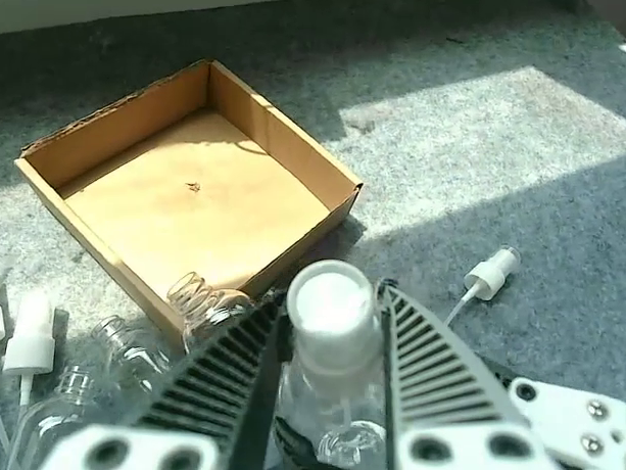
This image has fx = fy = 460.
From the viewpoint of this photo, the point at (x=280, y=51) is 431 millimetres away.
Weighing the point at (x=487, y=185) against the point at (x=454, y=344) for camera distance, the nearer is the point at (x=454, y=344).
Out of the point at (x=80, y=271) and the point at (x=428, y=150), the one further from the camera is the point at (x=428, y=150).
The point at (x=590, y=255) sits 370 millimetres from the camera.
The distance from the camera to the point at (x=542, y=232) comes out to 374 millimetres.
